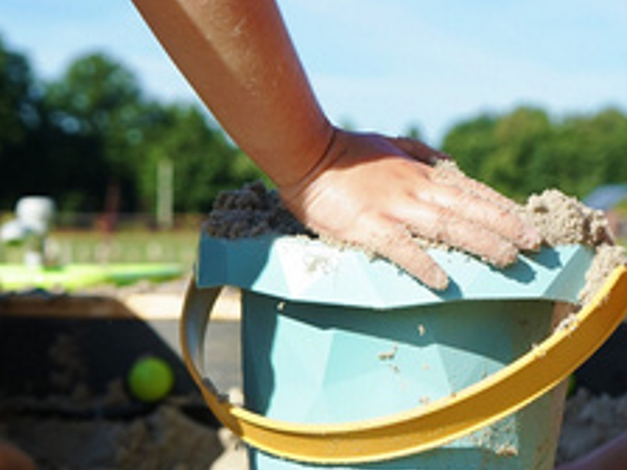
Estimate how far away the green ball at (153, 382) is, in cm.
211.3
